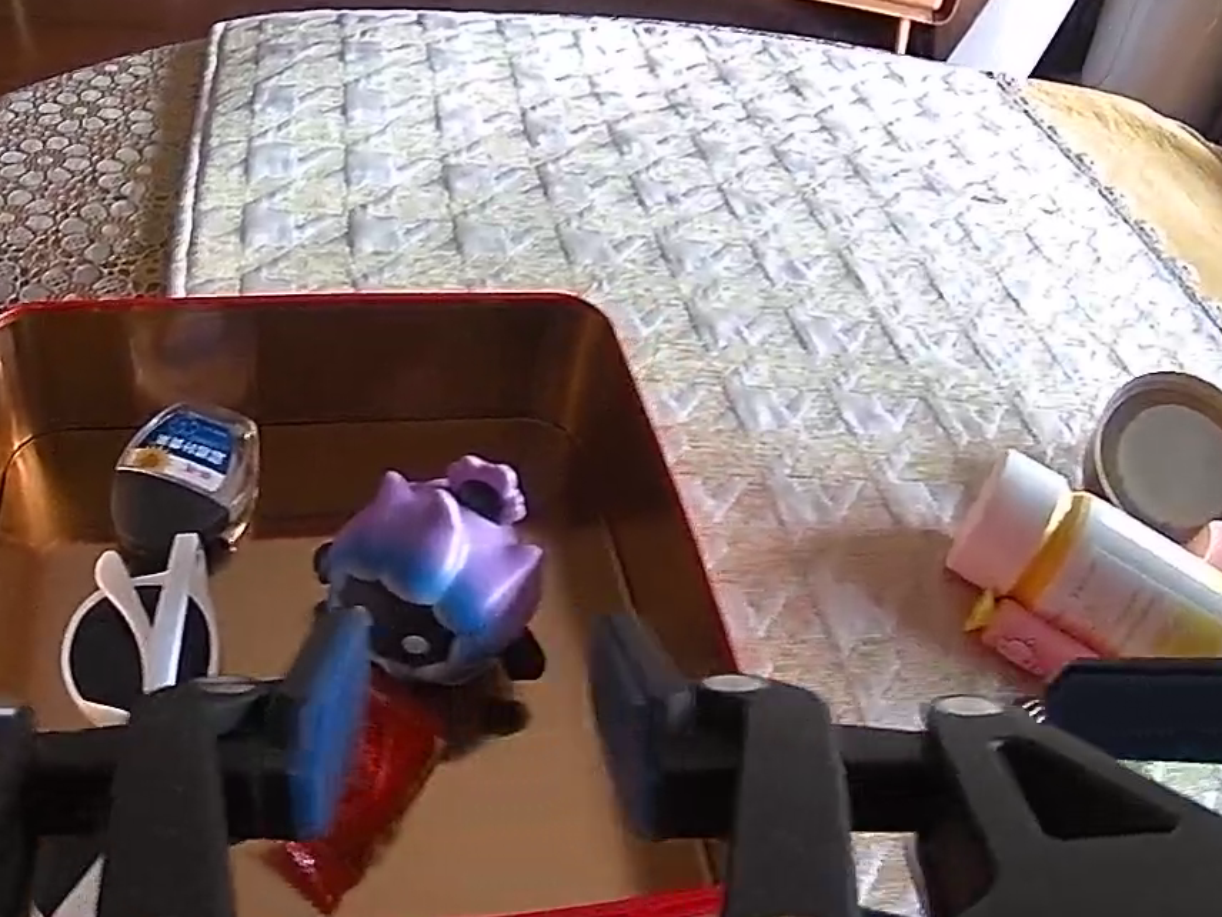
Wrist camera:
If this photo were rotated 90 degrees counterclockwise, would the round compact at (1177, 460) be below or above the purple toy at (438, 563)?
above
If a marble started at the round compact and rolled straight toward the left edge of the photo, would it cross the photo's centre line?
yes
